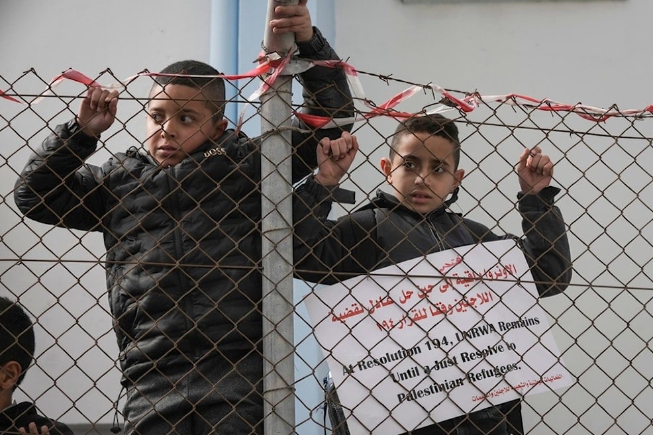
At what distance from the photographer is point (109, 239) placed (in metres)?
2.86

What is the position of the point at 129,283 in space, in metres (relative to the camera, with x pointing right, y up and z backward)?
(-0.58, -0.19, -2.73)

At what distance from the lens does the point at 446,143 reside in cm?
327

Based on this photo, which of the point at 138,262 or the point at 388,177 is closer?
the point at 138,262

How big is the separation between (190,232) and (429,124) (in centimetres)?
101

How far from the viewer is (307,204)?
2644 millimetres

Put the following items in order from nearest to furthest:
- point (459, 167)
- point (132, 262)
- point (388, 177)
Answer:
point (132, 262), point (388, 177), point (459, 167)

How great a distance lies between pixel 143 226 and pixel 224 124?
505 millimetres

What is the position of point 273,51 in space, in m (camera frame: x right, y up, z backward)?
(-0.15, 0.47, -2.62)

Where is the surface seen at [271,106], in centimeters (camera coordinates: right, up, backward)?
(-15, 31, -259)

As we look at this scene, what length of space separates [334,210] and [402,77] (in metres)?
0.78

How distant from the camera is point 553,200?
2.99 metres

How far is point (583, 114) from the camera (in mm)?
2869

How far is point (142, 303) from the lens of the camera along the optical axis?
269 cm

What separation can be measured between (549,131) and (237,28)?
210cm

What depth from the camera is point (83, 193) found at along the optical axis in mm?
2896

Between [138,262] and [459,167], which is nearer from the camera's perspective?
[138,262]

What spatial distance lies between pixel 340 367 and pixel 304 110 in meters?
0.77

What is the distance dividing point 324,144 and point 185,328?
66 cm

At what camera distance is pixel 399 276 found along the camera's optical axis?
2635mm

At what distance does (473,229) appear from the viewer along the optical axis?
3.17 meters

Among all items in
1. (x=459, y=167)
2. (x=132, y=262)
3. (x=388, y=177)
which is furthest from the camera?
(x=459, y=167)
